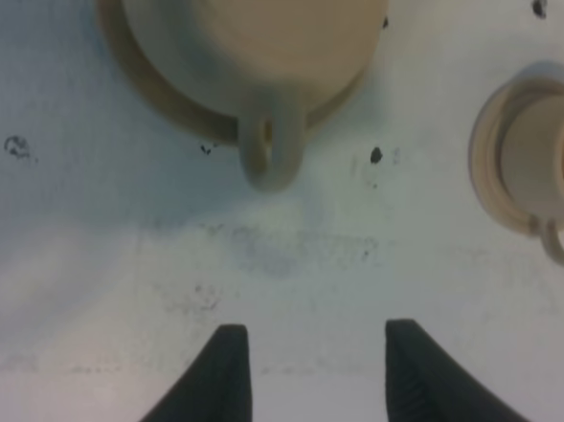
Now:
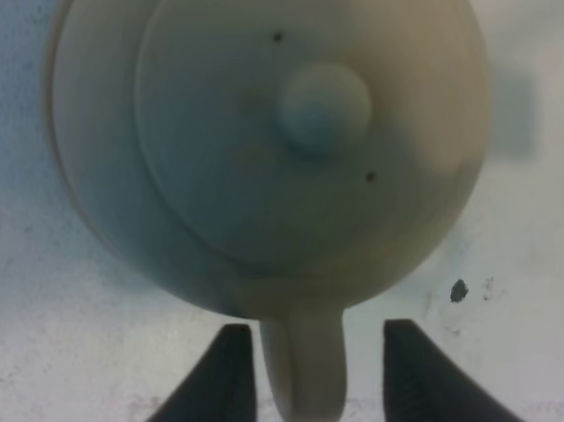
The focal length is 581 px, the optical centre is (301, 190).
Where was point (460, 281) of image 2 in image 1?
[376, 148]
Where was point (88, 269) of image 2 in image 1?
[110, 115]
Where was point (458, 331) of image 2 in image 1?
[376, 185]
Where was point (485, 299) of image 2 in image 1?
[395, 162]
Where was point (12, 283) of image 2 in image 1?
[54, 121]
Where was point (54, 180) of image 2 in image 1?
[88, 47]
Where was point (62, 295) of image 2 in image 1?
[91, 133]
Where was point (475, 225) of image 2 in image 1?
[386, 108]
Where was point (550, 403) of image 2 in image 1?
[442, 245]
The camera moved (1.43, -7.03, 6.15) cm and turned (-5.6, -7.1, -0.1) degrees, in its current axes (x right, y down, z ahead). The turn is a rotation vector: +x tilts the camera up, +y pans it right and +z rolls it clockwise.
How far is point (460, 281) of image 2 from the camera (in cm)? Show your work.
In image 1: (376, 148)
Lens distortion: small
Corrected for the turn = (376, 148) rotated by (5.6, 7.1, 0.1) degrees = (452, 89)
Parallax in y = 89 − 281 = -192 px
Pixels from centre = 89 − 190 = -101 px
Depth = (focal length × move down − pixels from centre × move ahead) ÷ parallax = (581 × (-7.03) − (-101) × 6.15) ÷ (-192) = (-4084.43 − (-621.15)) ÷ (-192) = -3463.28 ÷ (-192) = 18.0 cm
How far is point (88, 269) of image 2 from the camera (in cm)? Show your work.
In image 1: (110, 115)
Lens distortion: small
Corrected for the turn = (110, 115) rotated by (5.6, 7.1, 0.1) degrees = (185, 59)
Parallax in y = 59 − 269 = -210 px
Pixels from centre = 59 − 190 = -131 px
Depth = (focal length × move down − pixels from centre × move ahead) ÷ parallax = (581 × (-7.03) − (-131) × 6.15) ÷ (-210) = (-4084.43 − (-805.65)) ÷ (-210) = -3278.78 ÷ (-210) = 15.6 cm
